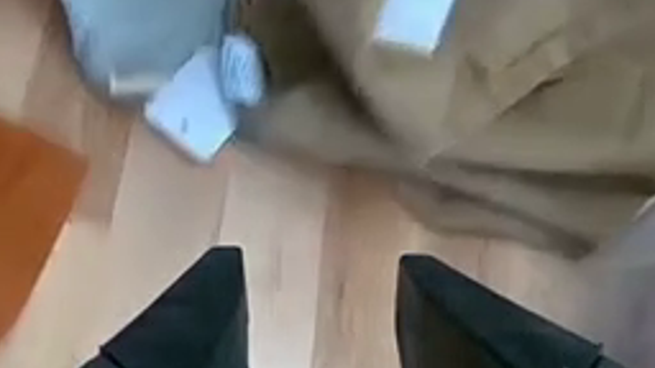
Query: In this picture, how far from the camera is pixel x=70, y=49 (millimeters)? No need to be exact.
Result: 347 millimeters
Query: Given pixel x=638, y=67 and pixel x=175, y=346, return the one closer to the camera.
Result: pixel x=175, y=346
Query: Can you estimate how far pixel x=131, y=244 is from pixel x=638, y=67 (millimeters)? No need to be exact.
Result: 234 millimeters
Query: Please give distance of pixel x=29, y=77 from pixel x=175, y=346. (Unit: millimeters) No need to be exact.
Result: 289 millimeters
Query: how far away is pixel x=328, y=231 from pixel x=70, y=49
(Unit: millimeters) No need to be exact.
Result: 136 millimeters
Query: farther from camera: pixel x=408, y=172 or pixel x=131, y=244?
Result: pixel x=408, y=172
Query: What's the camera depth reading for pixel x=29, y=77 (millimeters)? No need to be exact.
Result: 336 millimeters
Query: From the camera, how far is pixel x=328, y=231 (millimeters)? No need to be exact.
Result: 357 millimeters
